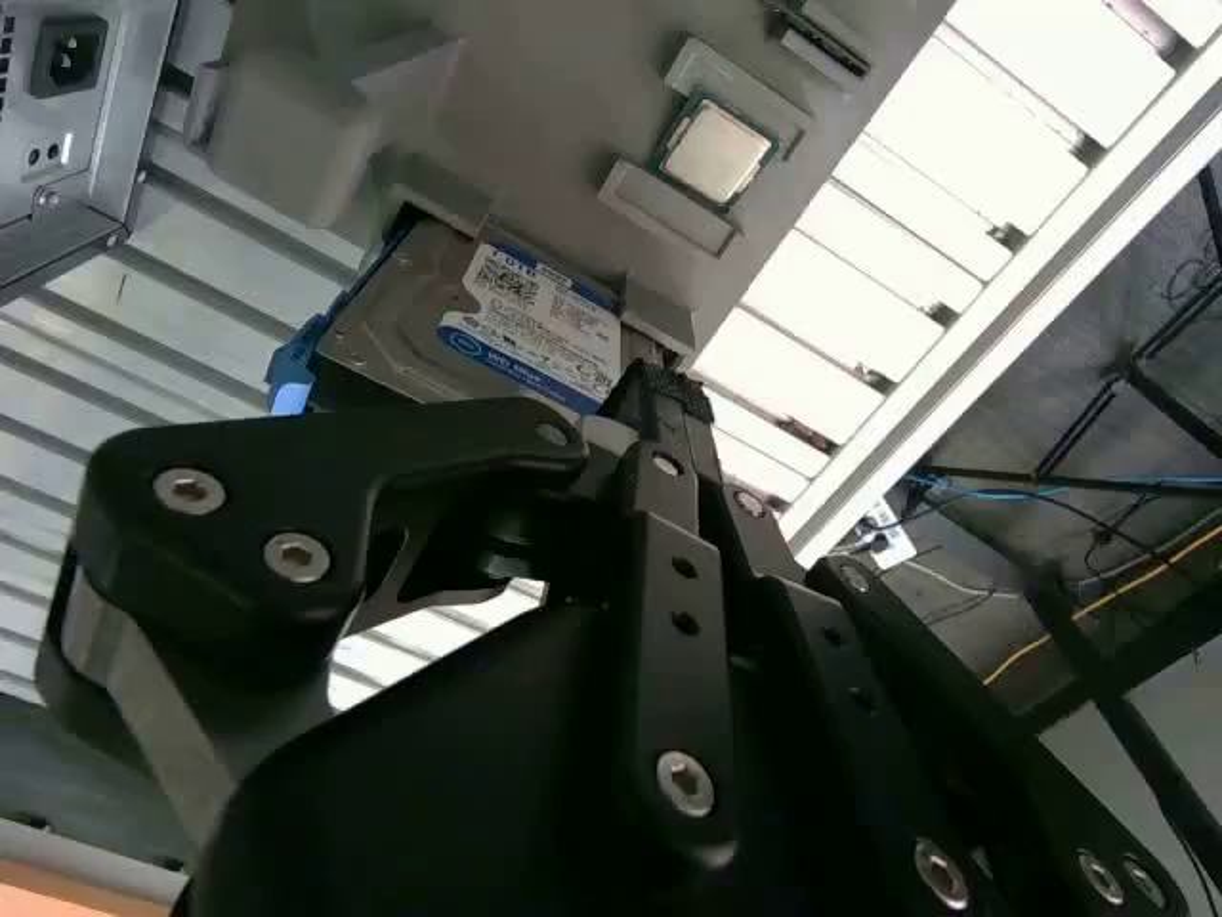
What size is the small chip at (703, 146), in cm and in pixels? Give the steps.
Real size ≈ 3.5 cm
Edges: (674, 128), (753, 179)
Size in the image = √((753 - 674)² + (179 - 128)²) = 94 px
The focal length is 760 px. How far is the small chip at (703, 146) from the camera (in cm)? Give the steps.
Distance = focal length × real size / size in the image = 760 × 3.5 / 94 = 28.3 cm
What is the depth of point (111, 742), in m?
0.079
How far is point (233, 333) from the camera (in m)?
0.342
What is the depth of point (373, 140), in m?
0.168
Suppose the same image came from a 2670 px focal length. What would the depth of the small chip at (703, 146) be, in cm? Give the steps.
Distance = focal length × real size / size in the image = 2670 × 3.5 / 94 = 99.4 cm
